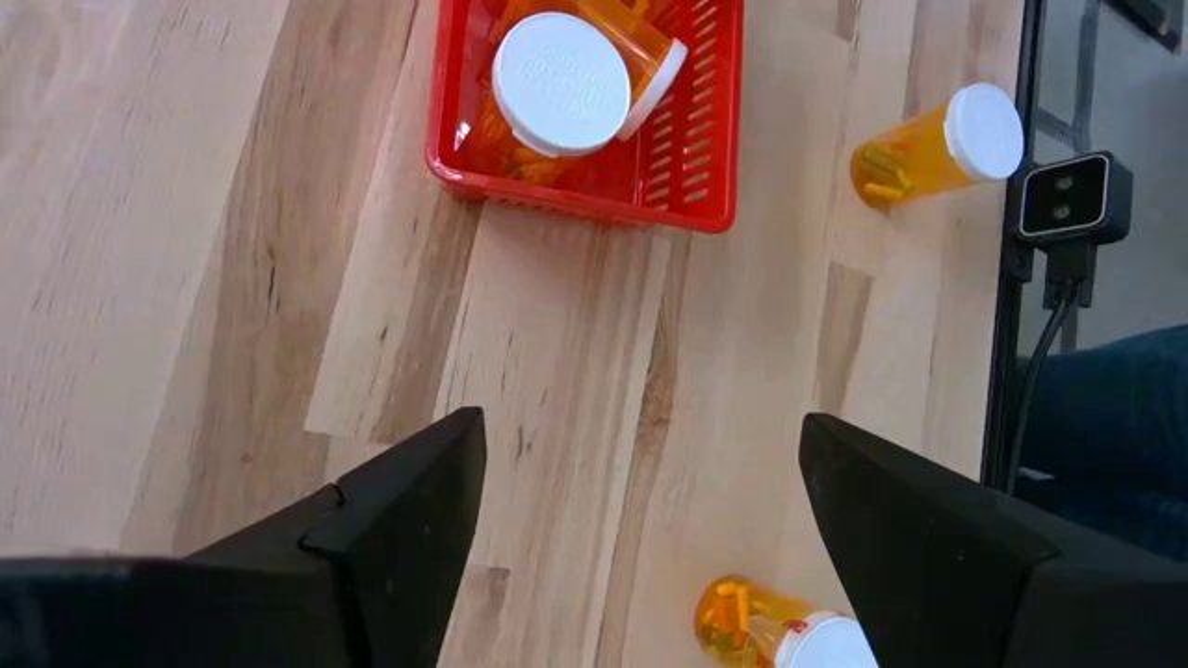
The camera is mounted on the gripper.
A gripper closing on the pill bottle near (x=951, y=149) needs an opening of about 1.5 inches.
Out of the pill bottle near (x=951, y=149) and the white cap near (x=559, y=71), closest to the camera is the white cap.
